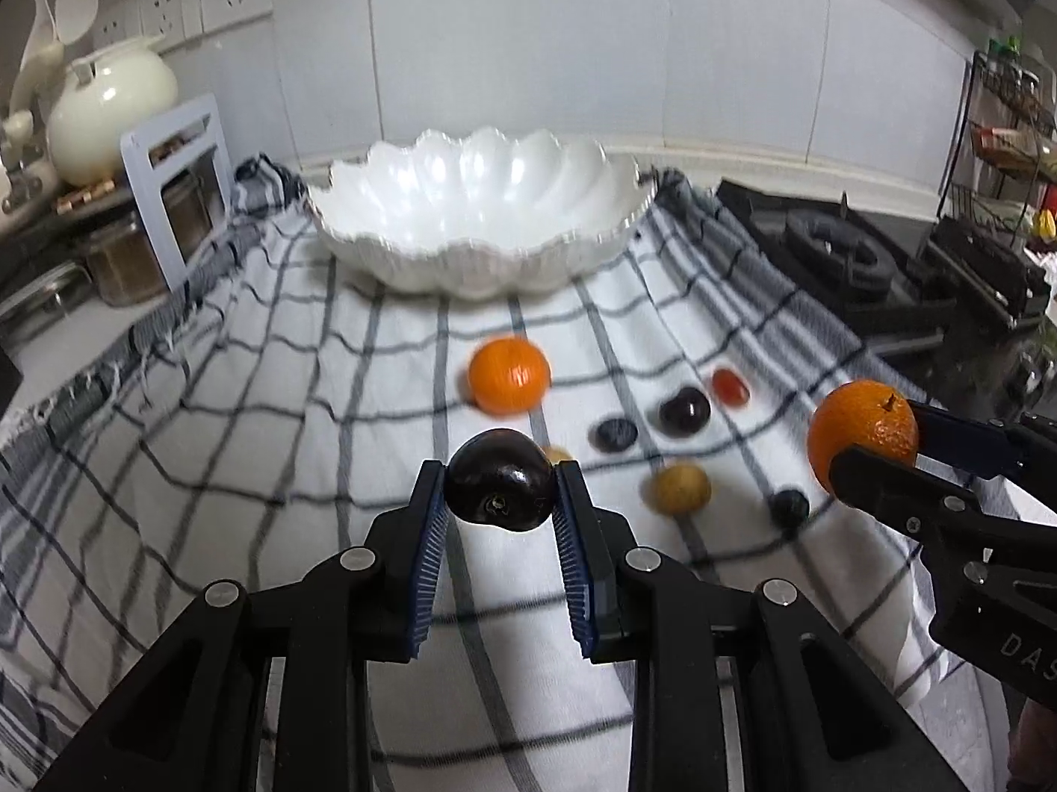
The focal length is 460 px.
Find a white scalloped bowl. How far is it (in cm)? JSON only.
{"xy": [485, 214], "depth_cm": 43.2}
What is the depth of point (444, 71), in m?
0.428
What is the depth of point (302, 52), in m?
0.384
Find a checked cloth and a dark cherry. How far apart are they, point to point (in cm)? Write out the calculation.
Checked cloth: pixel (244, 434), depth ≈ 24.1 cm
Dark cherry: pixel (502, 484), depth ≈ 10.8 cm
Difference across the image ≈ 15.3 cm
Depth difference = 24.1 - 10.8 = 13.3 cm
Distance = sqrt(difference across the image^2 + depth difference^2) = sqrt(15.3^2 + 13.3^2) = 20.3 cm
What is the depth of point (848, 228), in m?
0.343
